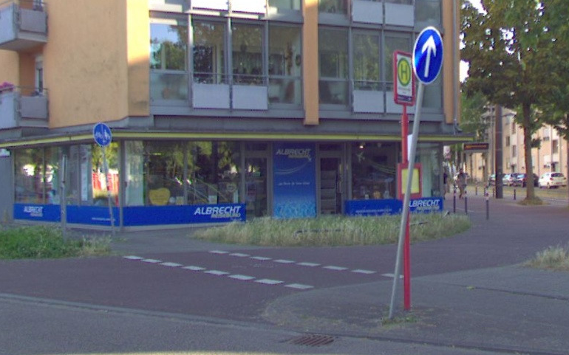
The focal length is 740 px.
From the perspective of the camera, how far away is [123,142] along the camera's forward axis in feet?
68.9

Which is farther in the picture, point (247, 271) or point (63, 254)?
point (63, 254)

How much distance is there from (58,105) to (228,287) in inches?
579

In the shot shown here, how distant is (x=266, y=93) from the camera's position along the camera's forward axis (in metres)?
21.4

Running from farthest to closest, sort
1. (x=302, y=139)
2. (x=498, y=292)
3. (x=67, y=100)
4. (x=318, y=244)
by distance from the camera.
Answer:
(x=67, y=100) → (x=302, y=139) → (x=318, y=244) → (x=498, y=292)

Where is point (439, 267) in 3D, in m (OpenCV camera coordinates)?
(2.75, 1.54, 12.91)

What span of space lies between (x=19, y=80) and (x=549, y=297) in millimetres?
21618

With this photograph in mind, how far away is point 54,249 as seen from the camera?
51.4ft

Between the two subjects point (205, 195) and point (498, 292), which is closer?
point (498, 292)

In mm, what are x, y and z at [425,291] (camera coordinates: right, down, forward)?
(2022, 1591, 10450)

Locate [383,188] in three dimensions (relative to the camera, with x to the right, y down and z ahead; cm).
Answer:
(380, 42, 2801)

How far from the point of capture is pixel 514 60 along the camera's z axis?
3129cm

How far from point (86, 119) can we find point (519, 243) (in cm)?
1327

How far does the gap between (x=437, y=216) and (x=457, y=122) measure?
3.88 metres

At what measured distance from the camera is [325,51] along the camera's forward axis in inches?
938

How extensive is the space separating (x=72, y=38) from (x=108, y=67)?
8.54ft

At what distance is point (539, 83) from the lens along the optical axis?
103 feet

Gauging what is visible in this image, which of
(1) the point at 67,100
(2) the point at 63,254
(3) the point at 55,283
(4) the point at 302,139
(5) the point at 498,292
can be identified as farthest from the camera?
(1) the point at 67,100

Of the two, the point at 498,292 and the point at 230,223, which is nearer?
the point at 498,292

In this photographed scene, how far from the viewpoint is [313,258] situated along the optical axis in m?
14.7

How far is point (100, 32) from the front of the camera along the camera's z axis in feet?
72.3

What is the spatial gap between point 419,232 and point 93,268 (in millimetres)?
8373

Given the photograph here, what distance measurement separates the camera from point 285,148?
2319cm
